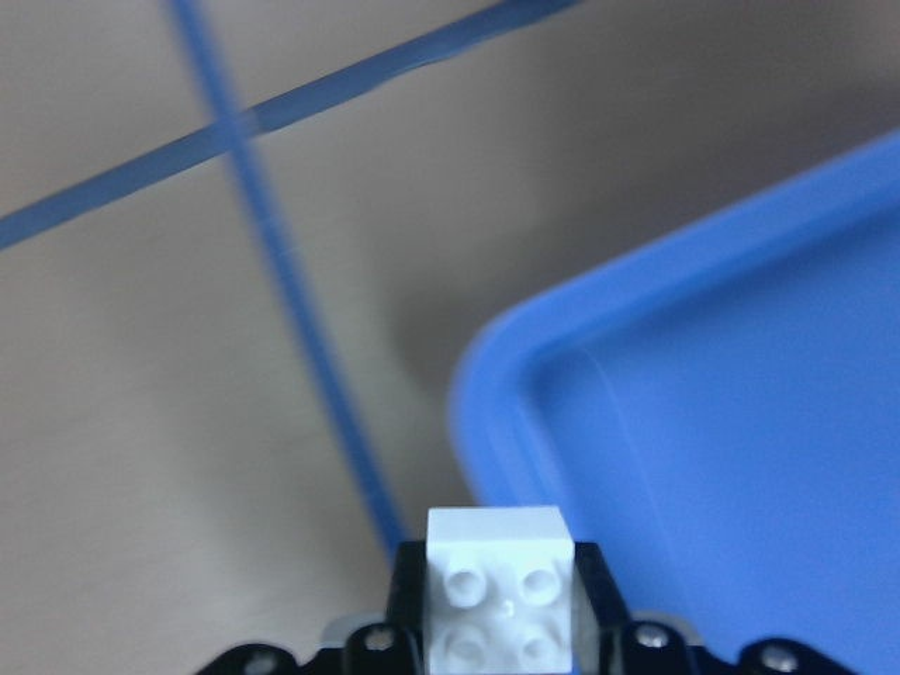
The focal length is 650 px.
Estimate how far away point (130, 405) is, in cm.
23.9
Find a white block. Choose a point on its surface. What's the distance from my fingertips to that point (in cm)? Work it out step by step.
Where the fingertips would meet: pixel (504, 574), depth ≈ 16.0 cm
White block: pixel (498, 612), depth ≈ 13.8 cm
Forward = object depth - fingertip depth = 13.8 - 16.0 = -2.2 cm
Right of the fingertips ≈ -0.3 cm
Down from the fingertips ≈ 0.0 cm
Distance = √(forward² + right² + down²) = √((-2.2)² + (-0.3)² + 0.0²) = 2.2 cm
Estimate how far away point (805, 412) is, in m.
0.24
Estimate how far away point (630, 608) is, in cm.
24.8
